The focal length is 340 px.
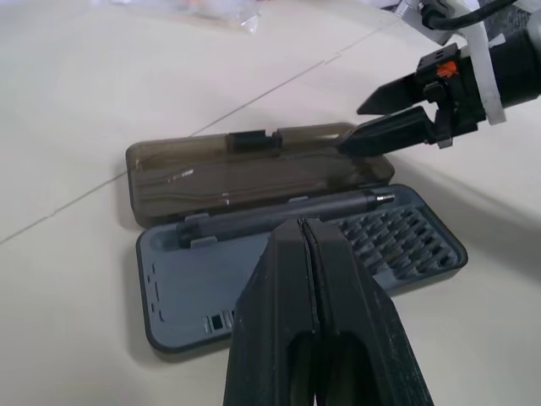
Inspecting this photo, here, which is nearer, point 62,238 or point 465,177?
point 62,238

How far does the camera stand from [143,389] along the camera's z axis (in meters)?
0.15

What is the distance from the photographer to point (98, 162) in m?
0.25

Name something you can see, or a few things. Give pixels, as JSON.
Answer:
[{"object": "grey driver handle", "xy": [279, 216]}]

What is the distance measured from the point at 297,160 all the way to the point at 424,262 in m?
0.12

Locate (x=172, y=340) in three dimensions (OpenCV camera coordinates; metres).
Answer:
(-0.046, 0.065, 0.159)

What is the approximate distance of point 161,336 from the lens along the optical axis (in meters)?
0.16

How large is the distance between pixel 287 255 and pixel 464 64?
0.22 m

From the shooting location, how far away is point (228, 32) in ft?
1.53

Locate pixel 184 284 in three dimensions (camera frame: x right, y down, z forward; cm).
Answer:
(-4.5, 4.3, 18.0)

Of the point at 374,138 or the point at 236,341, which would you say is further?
the point at 374,138

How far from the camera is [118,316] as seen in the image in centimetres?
17.4

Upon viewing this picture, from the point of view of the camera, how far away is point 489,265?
0.766ft

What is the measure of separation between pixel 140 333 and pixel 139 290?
0.083ft

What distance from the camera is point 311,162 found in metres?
0.28

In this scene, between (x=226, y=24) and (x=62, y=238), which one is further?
(x=226, y=24)

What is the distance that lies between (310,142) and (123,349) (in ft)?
0.69

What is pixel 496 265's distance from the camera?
0.23m
